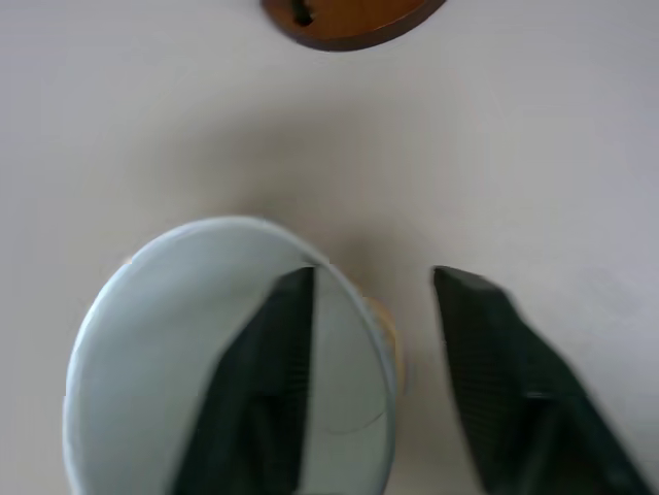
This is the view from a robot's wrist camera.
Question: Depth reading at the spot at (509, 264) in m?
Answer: 0.151 metres

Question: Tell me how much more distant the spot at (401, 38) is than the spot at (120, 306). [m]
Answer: 0.070 metres

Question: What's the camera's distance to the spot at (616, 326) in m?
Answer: 0.140 metres

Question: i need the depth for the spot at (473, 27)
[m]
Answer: 0.164 metres

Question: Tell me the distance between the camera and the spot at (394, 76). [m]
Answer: 0.172 metres

